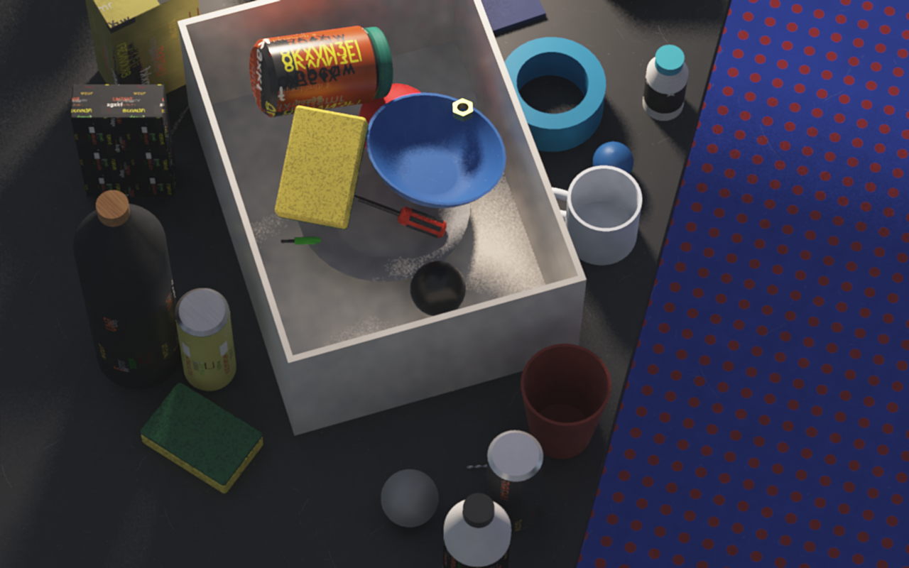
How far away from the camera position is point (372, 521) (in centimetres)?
292.3

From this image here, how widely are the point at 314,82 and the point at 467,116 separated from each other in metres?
0.16

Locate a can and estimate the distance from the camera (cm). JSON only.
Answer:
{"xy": [206, 339], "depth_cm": 287.4}

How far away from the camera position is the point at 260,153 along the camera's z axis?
3.11m

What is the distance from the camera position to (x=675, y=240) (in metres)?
4.00

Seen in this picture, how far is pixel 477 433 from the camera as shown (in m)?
2.97

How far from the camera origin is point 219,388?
9.777 ft

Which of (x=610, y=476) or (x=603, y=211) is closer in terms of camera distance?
(x=603, y=211)

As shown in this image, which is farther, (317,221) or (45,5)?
(45,5)

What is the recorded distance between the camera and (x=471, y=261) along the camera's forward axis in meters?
3.05

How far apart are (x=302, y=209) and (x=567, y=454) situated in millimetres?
359

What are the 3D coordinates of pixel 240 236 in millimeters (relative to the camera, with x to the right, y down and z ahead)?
(-214, -47, 2952)

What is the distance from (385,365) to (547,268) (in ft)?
0.73

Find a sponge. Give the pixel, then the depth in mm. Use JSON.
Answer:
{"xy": [202, 437], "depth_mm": 2933}

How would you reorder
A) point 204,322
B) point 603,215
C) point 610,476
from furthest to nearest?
point 610,476, point 603,215, point 204,322

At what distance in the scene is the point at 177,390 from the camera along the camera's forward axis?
295.6cm

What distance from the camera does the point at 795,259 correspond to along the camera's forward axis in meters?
3.98

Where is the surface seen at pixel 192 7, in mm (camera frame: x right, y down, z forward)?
(-268, -284, 3029)

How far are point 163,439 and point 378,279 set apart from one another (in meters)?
0.28
